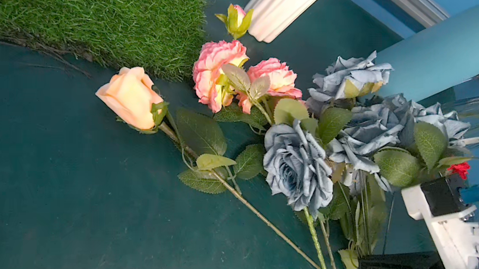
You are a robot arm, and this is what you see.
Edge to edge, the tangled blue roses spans 6.0 centimetres.
